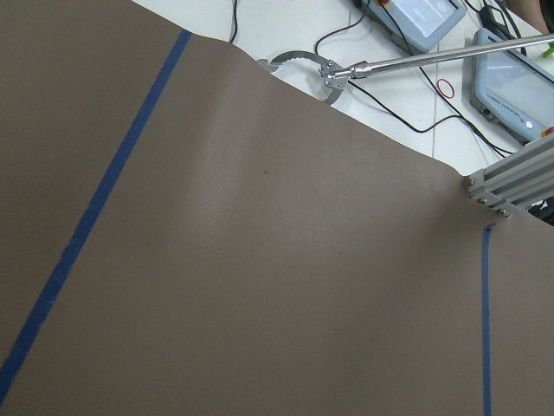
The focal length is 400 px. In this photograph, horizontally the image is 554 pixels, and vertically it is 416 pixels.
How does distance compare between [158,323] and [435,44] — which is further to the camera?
[435,44]

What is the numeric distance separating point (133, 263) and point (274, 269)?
0.378 feet

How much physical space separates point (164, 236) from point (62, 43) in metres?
0.191

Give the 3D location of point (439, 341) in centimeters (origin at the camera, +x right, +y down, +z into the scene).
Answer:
(15.6, 12.7, 38.9)

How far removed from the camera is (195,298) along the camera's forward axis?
12.23 inches

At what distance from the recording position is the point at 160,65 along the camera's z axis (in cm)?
37.6

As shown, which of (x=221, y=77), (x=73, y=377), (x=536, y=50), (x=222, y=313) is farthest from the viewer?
(x=536, y=50)

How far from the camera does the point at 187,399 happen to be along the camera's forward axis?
0.282 m

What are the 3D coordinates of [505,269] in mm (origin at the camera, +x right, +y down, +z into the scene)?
(266, 68, 468)

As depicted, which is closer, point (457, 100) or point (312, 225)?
point (312, 225)

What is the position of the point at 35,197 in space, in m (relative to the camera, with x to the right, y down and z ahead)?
(-0.175, -0.010, 0.291)

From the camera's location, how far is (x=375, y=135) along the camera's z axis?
0.461 meters

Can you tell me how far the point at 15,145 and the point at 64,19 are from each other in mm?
132

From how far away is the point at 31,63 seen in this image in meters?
0.327

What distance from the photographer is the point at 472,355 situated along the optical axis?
1.307 feet

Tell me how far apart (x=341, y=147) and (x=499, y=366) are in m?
0.276

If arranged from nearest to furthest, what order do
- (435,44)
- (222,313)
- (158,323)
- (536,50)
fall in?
(158,323), (222,313), (435,44), (536,50)

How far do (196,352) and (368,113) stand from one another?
470 millimetres

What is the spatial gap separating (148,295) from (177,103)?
0.175 meters

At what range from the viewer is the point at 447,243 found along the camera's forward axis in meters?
0.444

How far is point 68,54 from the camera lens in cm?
34.3

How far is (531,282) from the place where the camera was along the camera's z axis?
47.8cm

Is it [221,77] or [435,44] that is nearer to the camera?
[221,77]
